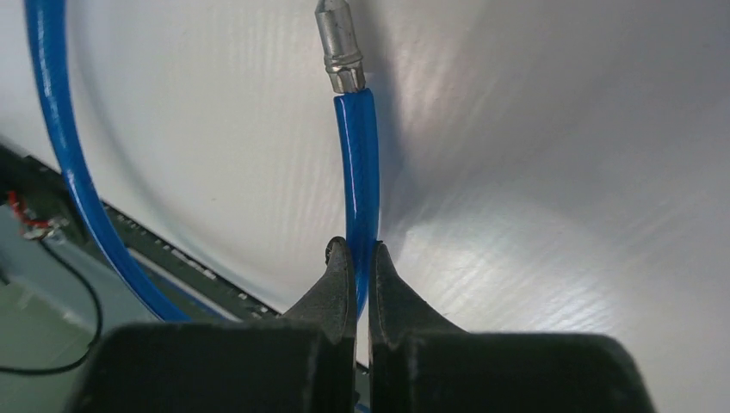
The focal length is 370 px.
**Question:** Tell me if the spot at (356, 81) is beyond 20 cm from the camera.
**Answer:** no

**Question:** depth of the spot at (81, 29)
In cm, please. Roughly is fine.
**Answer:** That's 16 cm.

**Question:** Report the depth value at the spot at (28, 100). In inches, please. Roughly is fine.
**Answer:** Maybe 9 in.

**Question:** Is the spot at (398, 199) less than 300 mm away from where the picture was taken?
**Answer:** yes

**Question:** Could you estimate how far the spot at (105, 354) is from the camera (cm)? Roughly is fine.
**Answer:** About 3 cm.

